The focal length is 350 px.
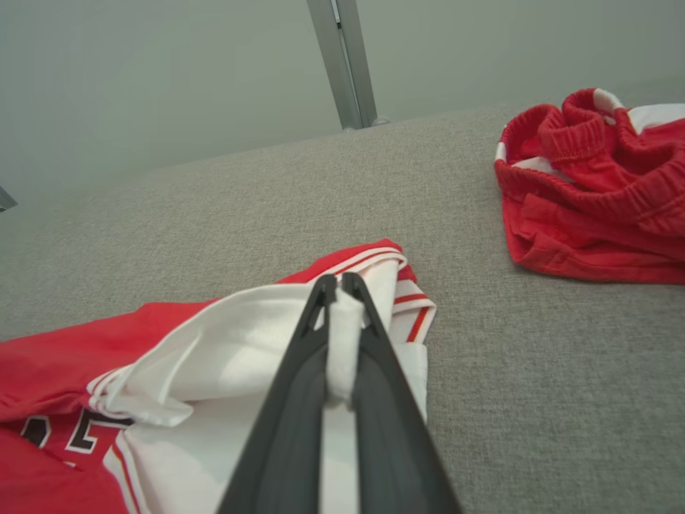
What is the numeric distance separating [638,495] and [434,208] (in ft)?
0.538

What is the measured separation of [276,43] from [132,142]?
1.194ft

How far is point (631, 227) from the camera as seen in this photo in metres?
0.156

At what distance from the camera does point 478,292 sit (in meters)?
0.179

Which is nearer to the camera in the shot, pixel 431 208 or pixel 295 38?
pixel 431 208

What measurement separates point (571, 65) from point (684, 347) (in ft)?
1.753

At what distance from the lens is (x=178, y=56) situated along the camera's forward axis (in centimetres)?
56.1

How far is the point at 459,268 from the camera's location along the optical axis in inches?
7.54

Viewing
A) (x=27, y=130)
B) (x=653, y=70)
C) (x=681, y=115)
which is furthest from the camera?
(x=27, y=130)

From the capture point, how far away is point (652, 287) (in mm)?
162

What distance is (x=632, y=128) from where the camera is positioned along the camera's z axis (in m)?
0.184

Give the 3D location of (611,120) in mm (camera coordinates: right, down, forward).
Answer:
(148, -75, 194)

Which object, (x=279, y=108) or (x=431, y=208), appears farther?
(x=279, y=108)

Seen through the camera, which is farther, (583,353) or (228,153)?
(228,153)

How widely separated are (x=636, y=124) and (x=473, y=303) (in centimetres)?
15.0

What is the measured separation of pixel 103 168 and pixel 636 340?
35.28 inches

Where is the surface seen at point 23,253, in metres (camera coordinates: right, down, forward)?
(-0.339, -0.004, 0.349)

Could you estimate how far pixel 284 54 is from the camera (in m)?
0.552

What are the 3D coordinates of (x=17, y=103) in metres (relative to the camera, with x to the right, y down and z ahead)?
(-0.633, -0.299, 0.632)

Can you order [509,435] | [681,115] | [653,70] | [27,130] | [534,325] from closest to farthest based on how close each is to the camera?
[509,435] → [534,325] → [681,115] → [653,70] → [27,130]

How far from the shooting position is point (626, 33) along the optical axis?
479mm

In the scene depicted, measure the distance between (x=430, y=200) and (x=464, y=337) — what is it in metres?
0.102

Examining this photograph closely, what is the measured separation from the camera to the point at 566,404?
13.8 cm
